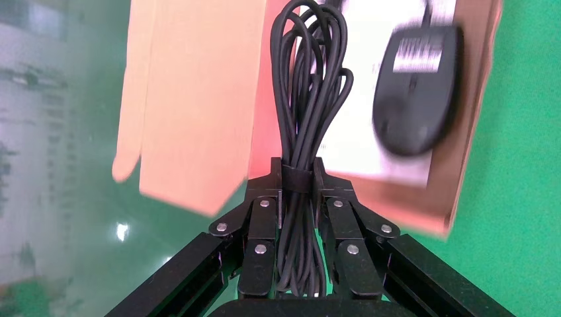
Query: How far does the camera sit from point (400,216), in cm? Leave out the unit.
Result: 23.3
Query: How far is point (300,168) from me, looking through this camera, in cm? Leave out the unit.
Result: 15.6
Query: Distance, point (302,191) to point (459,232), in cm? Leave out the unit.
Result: 14.5
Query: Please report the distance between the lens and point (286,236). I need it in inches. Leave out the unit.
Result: 6.1
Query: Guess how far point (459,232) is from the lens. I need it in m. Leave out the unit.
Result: 0.219
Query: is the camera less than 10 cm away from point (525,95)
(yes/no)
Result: No
